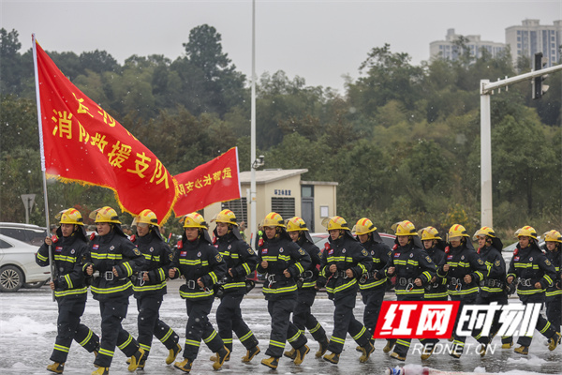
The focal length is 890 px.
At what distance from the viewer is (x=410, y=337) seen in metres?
11.6

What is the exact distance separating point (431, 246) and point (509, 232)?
101 ft

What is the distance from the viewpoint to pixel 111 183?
12109 millimetres

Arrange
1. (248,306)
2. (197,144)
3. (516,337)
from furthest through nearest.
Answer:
(197,144) > (248,306) > (516,337)

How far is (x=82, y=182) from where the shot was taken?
11.8 metres

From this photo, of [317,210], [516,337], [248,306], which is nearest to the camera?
[516,337]

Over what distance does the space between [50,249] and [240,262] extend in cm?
248

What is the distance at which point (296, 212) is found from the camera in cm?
3478

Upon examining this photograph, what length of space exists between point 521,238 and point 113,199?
24.7m

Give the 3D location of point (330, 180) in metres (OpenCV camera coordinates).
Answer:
(2.65, -0.38, 47.97)

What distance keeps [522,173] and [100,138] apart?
38.8 m

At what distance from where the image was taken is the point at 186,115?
5862 cm

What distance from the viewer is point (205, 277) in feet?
35.8

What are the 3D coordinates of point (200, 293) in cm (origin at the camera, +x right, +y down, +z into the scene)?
(-99, 131, 1100)

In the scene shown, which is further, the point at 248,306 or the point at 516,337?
the point at 248,306

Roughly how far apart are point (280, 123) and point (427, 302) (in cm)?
5540

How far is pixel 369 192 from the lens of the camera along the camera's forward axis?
160 feet

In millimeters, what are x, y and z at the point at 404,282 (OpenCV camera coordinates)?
(1663, 1284, 12023)

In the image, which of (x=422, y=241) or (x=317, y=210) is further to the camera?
(x=317, y=210)

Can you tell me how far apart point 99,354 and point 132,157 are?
10.9 feet

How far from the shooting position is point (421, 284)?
1182 centimetres

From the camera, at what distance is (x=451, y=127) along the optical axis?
63281mm
